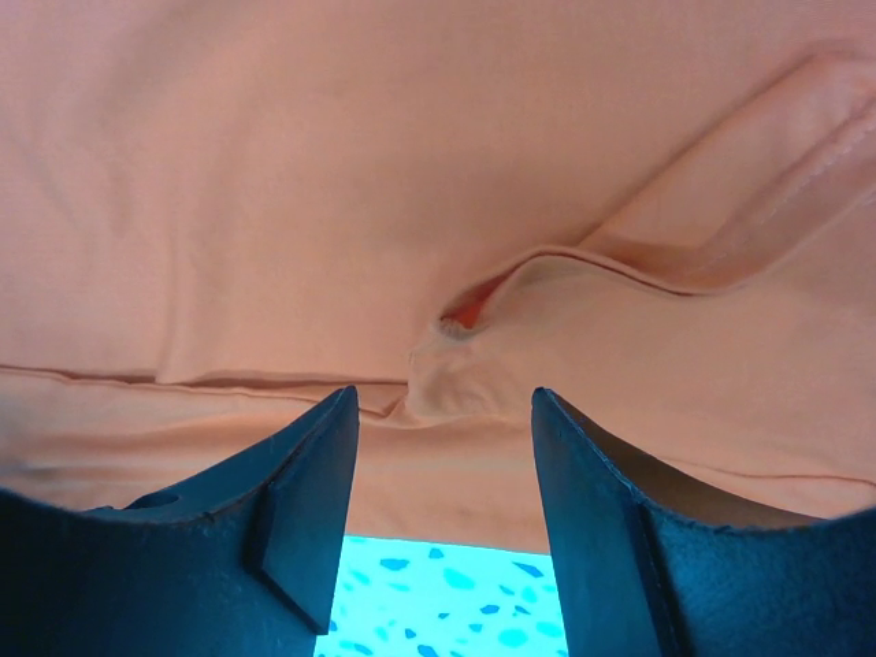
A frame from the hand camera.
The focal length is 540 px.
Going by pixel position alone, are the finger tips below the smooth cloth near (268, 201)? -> Yes.
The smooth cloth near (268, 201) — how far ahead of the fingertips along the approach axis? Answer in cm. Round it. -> 9 cm.
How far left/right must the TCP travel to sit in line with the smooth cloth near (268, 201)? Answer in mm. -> Left by 68 mm.
